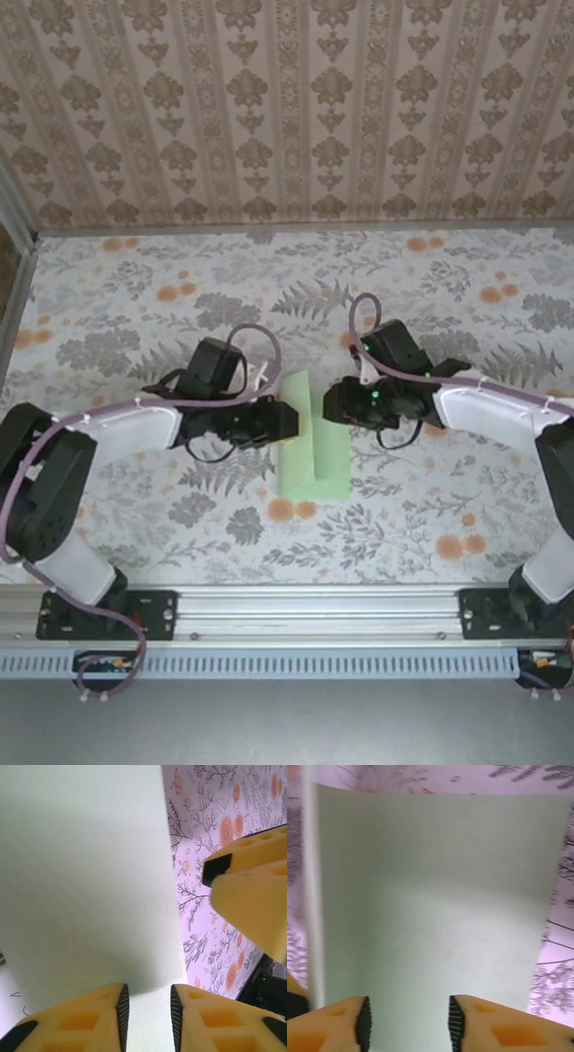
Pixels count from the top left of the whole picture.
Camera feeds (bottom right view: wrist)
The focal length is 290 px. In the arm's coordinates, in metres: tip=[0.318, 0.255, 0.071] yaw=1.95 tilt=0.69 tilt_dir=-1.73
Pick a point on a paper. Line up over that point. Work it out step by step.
Paper: at (441, 892)
Going straight down, the gripper lands at: (478, 960)
Gap right in the image ≈ -0.019 m
Gap up in the image ≈ 0.032 m
Image right, in the arm's axes = (cos(yaw), sin(yaw)) = (cos(1.95), sin(1.95)) = (-0.370, 0.929)
Image up, in the arm's axes = (-sin(yaw), cos(yaw)) = (-0.929, -0.370)
Move = gap right × image right + gap up × image up = -0.019 × (-0.370, 0.929) + 0.032 × (-0.929, -0.370) = (-0.023, -0.029) m
Target = tip + move = (0.318, 0.255) + (-0.023, -0.029) = (0.295, 0.226) m
Length of the move = √((-0.023)² + (-0.029)²) = 0.037 m
Lined up already (within 0.02 m)? 0.037 ≥ 0.02, so no
